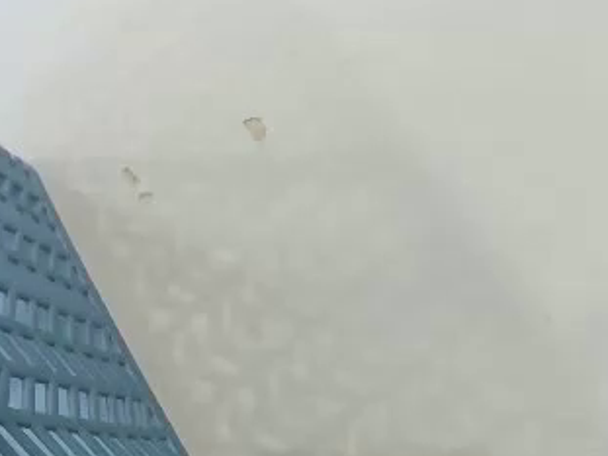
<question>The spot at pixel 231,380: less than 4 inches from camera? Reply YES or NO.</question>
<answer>NO</answer>
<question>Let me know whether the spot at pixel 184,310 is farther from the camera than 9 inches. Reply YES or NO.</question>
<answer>YES</answer>
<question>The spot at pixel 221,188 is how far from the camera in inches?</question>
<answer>approx. 11.4 inches</answer>
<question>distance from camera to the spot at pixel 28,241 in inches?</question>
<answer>approx. 10.0 inches</answer>
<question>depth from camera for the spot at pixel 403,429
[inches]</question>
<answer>approx. 9.5 inches</answer>
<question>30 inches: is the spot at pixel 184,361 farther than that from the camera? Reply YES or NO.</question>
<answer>NO</answer>
